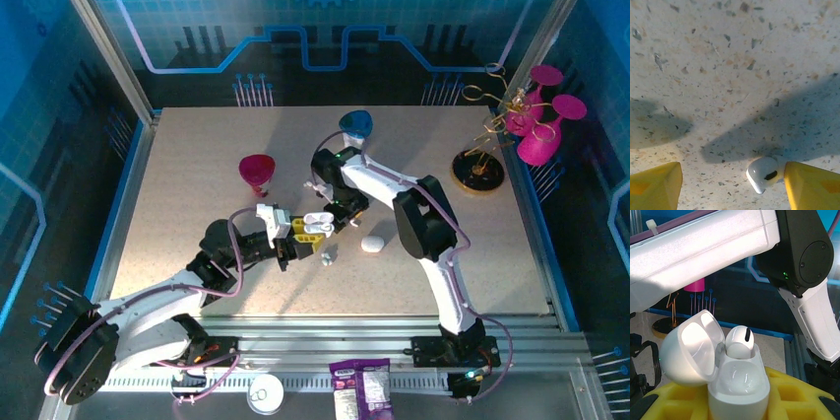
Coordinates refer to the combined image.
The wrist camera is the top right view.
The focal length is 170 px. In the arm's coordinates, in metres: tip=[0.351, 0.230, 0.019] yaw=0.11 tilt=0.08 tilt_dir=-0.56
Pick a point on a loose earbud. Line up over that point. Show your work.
Loose earbud: at (763, 174)
Going straight down, the gripper lands at: (732, 161)
Offset right in the image: about 0.016 m
Offset up in the image: about 0.000 m
Image right, in the arm's axes = (cos(yaw), sin(yaw)) = (cos(0.11), sin(0.11)) = (0.994, 0.110)
Image up, in the arm's axes = (-sin(yaw), cos(yaw)) = (-0.110, 0.994)
Move = offset right * image right + offset up * image up = 0.016 * (0.994, 0.110) + 0.000 * (-0.110, 0.994) = (0.016, 0.002) m
Target = tip + move = (0.351, 0.230) + (0.016, 0.002) = (0.367, 0.232) m
Distance to move = sqrt(0.016^2 + 0.002^2) = 0.016 m
Lined up before moving (within 0.02 m)? 0.016 < 0.02, so yes
